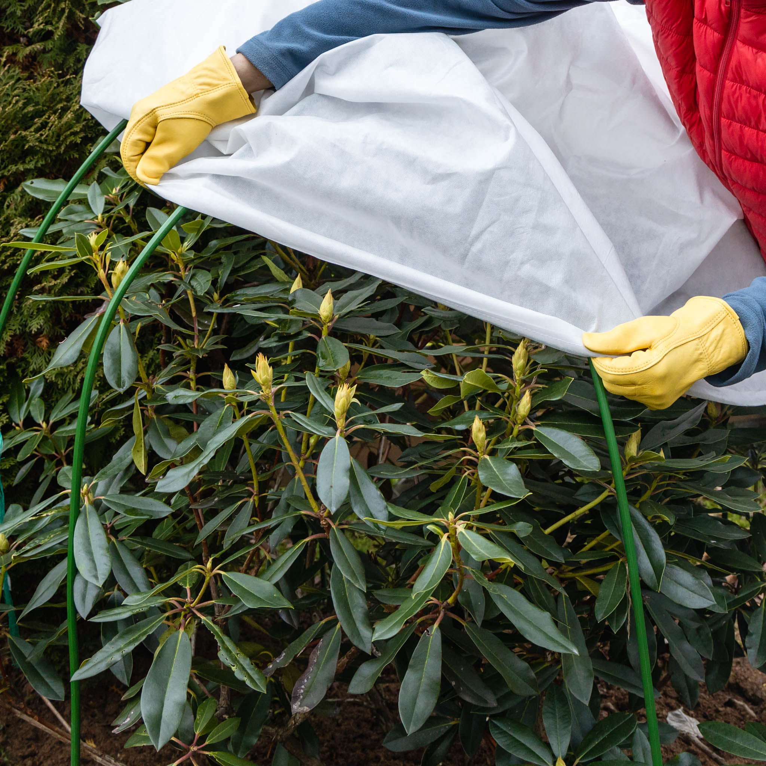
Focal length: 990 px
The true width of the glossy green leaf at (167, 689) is 46 mm.
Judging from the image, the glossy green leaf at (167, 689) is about 128 mm long.
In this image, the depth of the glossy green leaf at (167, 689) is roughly 1072 mm.
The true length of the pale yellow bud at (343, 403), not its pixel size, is 51 mm.
